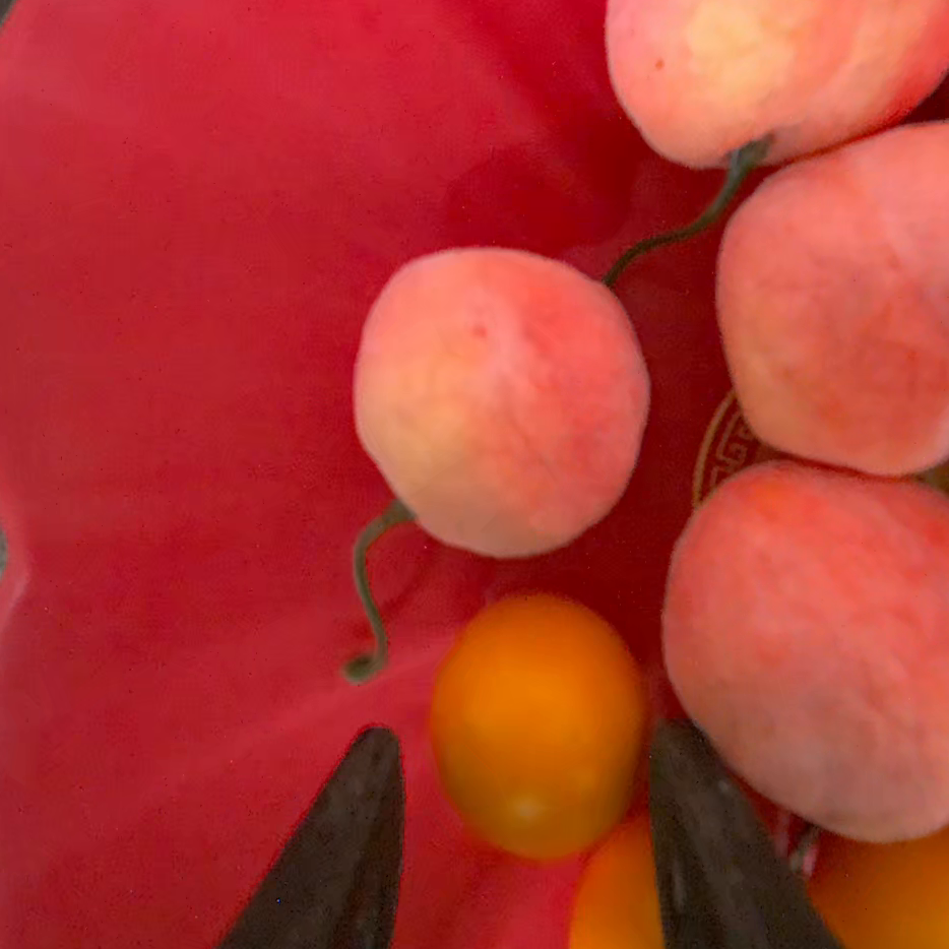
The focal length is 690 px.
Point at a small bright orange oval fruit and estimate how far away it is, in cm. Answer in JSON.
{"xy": [539, 684], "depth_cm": 9.2}
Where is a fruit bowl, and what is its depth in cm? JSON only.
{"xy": [295, 82], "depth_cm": 9.5}
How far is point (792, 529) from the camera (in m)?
0.079
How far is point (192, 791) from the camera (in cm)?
9.9
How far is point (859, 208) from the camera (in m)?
0.075
